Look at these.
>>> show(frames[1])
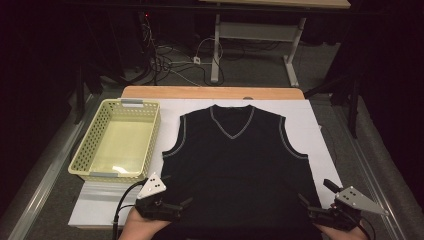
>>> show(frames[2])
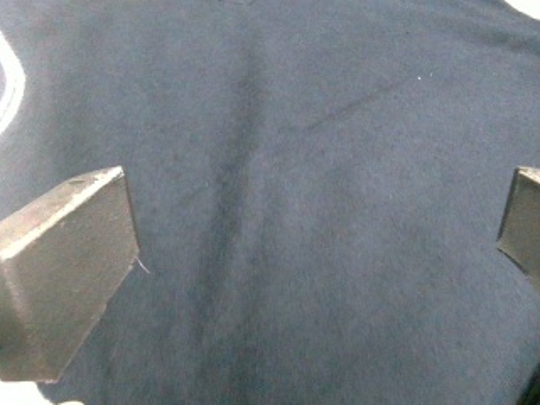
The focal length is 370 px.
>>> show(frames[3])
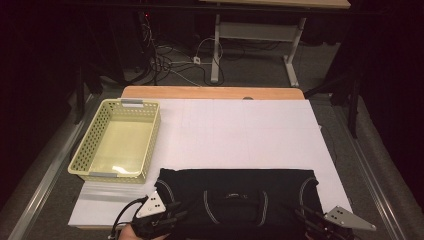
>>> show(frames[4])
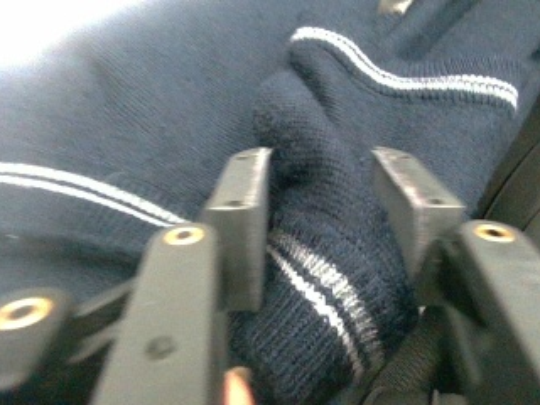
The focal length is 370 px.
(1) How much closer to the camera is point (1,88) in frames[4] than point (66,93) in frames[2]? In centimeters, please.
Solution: 6.3 centimetres
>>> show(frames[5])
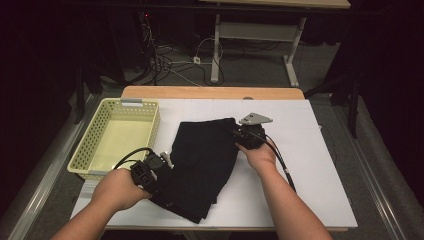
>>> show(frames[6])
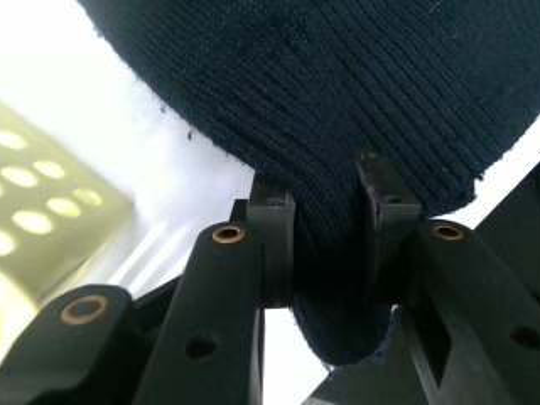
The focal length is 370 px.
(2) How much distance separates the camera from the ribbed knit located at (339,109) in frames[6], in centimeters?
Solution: 11.1 centimetres
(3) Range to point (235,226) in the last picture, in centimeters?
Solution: 8.3 centimetres
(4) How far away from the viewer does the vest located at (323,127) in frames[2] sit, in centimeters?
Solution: 22.1 centimetres
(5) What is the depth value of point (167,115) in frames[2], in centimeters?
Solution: 21.2 centimetres
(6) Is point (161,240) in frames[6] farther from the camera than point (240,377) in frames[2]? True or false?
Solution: true
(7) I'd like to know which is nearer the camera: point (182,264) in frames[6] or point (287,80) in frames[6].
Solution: point (287,80) in frames[6]
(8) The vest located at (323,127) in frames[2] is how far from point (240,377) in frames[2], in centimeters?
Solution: 14.7 centimetres
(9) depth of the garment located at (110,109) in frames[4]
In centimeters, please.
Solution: 15.8 centimetres
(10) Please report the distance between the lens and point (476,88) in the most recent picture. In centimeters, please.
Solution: 12.2 centimetres
